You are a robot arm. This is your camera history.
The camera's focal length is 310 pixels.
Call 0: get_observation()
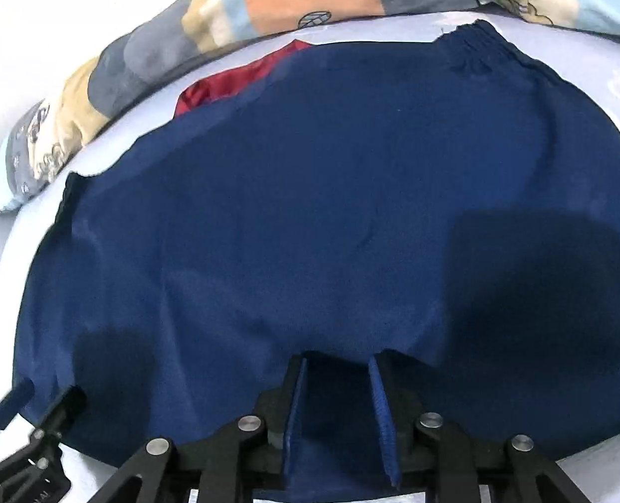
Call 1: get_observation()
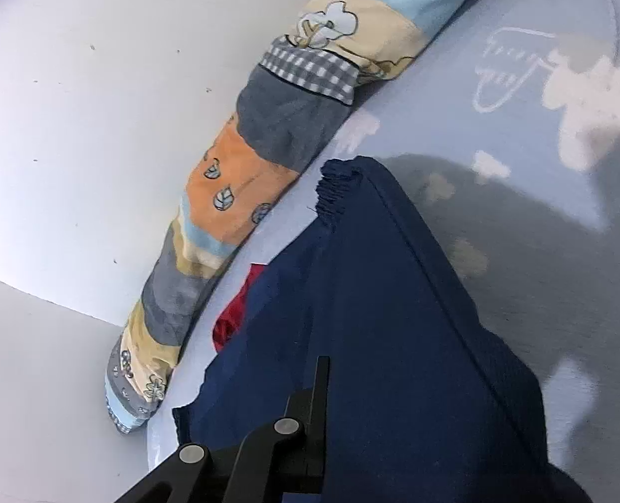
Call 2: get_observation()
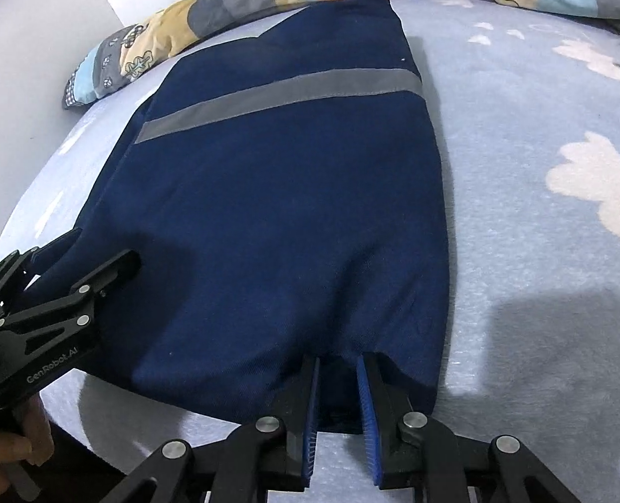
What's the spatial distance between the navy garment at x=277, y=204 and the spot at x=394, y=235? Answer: About 2.4in
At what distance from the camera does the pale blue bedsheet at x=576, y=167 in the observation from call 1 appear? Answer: About 4.7in
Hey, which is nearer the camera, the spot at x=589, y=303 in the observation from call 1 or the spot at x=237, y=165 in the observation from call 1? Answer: The spot at x=589, y=303 in the observation from call 1
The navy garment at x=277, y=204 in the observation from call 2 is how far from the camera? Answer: About 6.0in
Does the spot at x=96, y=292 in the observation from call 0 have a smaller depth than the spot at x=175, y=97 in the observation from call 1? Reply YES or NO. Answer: YES
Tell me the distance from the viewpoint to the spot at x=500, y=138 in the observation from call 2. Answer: About 6.0in
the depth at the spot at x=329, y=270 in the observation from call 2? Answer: About 5.0in
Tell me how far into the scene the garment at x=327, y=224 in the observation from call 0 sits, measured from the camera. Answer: About 5.5in
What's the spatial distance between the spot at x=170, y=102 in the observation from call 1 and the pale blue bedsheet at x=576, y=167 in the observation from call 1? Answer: About 37.0in
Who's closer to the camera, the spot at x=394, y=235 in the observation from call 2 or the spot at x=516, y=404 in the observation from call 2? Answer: The spot at x=516, y=404 in the observation from call 2
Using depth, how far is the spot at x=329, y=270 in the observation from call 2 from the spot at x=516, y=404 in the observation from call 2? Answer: About 3.8in
